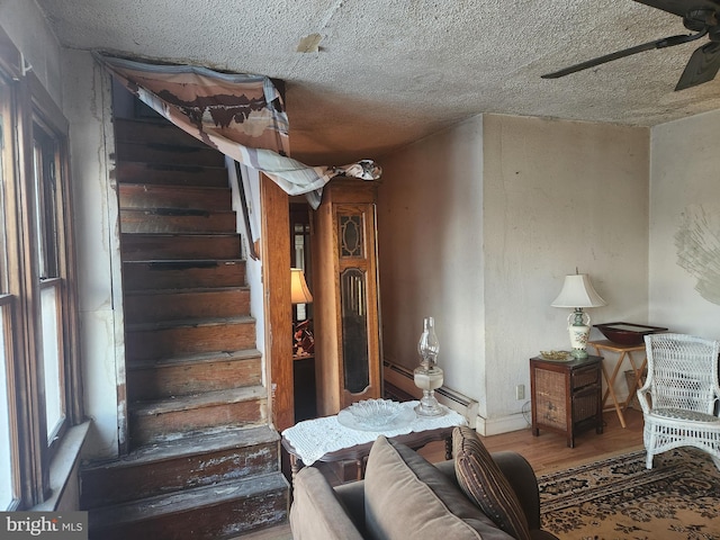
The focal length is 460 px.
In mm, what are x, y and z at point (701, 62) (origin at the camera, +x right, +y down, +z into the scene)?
(1348, -819, 1822)

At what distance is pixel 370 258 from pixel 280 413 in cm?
110

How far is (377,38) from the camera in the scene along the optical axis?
7.36 ft

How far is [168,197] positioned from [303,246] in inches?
77.4

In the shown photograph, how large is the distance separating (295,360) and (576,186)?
2.79m

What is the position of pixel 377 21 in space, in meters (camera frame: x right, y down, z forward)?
(0.08, -1.12, 2.08)

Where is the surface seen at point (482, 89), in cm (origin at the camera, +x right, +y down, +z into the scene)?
(80, -118, 302)

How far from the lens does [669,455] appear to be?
3188 mm

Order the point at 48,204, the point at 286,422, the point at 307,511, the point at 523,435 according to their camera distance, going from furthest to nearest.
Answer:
1. the point at 523,435
2. the point at 286,422
3. the point at 48,204
4. the point at 307,511

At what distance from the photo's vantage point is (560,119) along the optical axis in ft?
12.5

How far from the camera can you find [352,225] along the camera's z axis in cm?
295

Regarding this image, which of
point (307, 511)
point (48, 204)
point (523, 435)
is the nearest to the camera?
point (307, 511)

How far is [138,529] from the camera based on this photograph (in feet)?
7.22

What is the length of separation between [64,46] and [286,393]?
2160mm

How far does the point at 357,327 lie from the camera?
3.00 m

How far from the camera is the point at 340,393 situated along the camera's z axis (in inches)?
116

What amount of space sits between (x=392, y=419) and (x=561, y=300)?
2125 millimetres

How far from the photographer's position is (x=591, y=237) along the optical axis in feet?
13.0

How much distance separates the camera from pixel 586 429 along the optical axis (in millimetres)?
3469

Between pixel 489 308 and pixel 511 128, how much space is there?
1.43 meters

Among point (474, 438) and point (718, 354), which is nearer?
point (474, 438)

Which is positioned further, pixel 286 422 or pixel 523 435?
pixel 523 435

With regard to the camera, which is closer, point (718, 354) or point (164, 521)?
point (164, 521)
